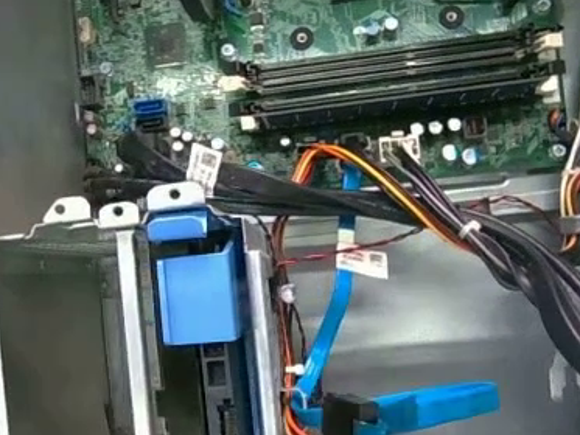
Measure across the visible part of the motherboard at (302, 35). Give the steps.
Actual size: about 24.1 cm
Endpoints: (76, 35), (559, 35)
Size in the image = 559 - 76 = 483 px
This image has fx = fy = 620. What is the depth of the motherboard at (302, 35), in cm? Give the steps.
Distance = focal length * actual size / size in the image = 620 * 24.1 / 483 = 30.9 cm
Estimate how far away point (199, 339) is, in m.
0.183
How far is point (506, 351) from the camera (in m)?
0.322
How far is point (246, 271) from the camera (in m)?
0.193
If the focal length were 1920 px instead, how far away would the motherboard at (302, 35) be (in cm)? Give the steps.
Distance = focal length * actual size / size in the image = 1920 * 24.1 / 483 = 95.8 cm
